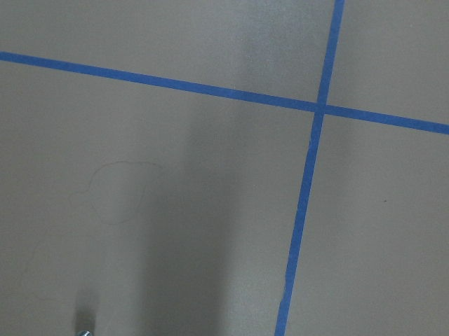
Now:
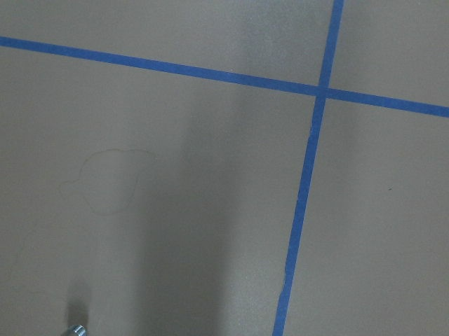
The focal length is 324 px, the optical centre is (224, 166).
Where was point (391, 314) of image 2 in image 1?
[388, 321]
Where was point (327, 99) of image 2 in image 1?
[325, 115]
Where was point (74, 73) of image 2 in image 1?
[85, 89]
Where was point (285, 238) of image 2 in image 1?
[286, 247]
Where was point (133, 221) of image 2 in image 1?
[140, 230]
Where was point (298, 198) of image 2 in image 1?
[298, 209]
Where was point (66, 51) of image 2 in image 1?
[77, 68]
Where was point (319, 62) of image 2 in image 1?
[317, 80]
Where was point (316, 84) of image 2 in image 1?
[315, 101]
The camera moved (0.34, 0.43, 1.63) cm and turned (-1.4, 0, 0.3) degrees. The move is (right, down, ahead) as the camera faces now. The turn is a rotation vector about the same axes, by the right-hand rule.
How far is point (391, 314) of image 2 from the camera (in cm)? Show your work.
In image 1: (388, 321)
Lens distortion: small
With the camera's turn undone = (388, 321) rotated by (1.4, 0, -0.3) degrees = (387, 311)
Parallax in x = 387 - 391 = -4 px, too small to triangulate
Depth ≈ 31.9 cm
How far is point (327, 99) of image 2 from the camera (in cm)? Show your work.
In image 1: (325, 115)
Lens distortion: small
With the camera's turn undone = (325, 115) rotated by (1.4, 0, -0.3) degrees = (325, 106)
Parallax in y = 106 - 99 = 7 px, too small to triangulate
Depth ≈ 32.4 cm
